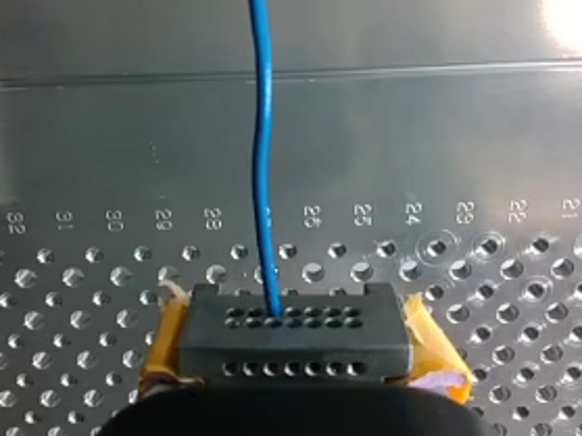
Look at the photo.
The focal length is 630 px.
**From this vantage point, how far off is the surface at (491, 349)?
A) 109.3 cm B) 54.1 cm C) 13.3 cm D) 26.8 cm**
D)

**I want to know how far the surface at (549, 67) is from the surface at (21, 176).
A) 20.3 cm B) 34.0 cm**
A)

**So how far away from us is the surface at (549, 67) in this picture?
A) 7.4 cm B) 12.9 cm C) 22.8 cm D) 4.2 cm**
C)

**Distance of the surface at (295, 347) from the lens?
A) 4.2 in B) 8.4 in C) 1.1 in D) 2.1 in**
A)

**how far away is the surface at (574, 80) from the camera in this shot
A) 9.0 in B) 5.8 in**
A)

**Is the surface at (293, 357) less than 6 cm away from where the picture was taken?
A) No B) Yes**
A)

